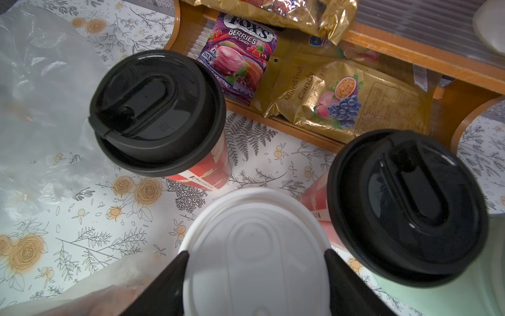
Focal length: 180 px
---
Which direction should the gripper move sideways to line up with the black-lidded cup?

Left

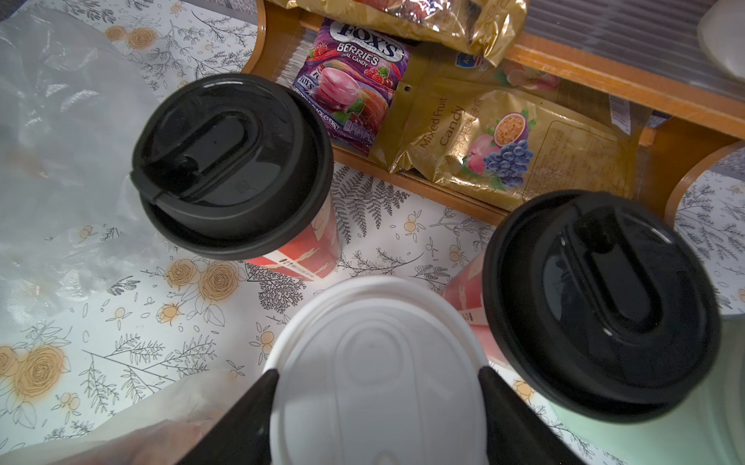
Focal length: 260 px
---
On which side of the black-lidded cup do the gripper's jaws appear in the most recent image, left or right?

Right

